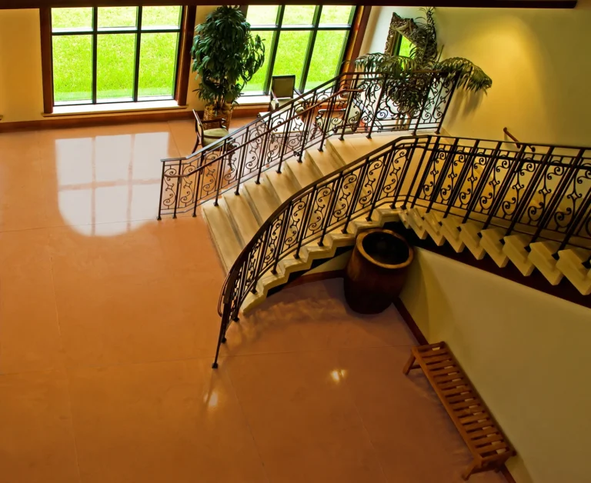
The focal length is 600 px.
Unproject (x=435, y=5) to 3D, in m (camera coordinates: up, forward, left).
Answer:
(2.45, 6.22, -1.45)

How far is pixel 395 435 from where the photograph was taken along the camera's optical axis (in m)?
5.74

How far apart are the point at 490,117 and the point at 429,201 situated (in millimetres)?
2210

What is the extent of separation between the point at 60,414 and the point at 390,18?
7.55m

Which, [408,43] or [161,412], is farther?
[408,43]

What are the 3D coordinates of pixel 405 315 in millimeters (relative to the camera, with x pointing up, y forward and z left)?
(-853, 6883, -1259)

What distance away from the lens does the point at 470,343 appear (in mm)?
5996

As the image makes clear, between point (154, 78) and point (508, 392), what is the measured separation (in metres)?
7.13

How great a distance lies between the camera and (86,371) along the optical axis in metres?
5.67

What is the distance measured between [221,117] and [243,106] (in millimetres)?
881

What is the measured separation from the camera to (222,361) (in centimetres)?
602

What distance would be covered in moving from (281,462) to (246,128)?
14.6 ft

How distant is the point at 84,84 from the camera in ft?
30.4

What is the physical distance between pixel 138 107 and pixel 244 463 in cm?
631

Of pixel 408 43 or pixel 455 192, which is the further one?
pixel 408 43

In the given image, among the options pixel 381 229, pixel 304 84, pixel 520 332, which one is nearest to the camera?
pixel 520 332

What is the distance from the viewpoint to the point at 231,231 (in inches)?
289

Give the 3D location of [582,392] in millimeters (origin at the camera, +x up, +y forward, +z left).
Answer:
(-1214, 4812, -2302)

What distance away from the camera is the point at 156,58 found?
9406 mm

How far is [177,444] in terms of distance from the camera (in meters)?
5.28

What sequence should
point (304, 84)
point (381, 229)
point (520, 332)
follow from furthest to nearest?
point (304, 84), point (381, 229), point (520, 332)

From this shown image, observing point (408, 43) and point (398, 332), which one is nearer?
point (398, 332)

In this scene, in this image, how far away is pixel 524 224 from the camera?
5.62m
